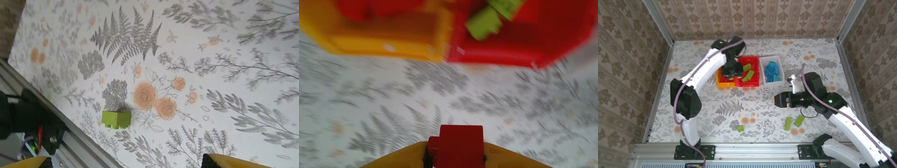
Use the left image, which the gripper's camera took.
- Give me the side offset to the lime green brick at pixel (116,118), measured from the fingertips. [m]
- About 0.011 m left, I think.
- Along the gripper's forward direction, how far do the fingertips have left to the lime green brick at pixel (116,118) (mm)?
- Close to 211 mm.
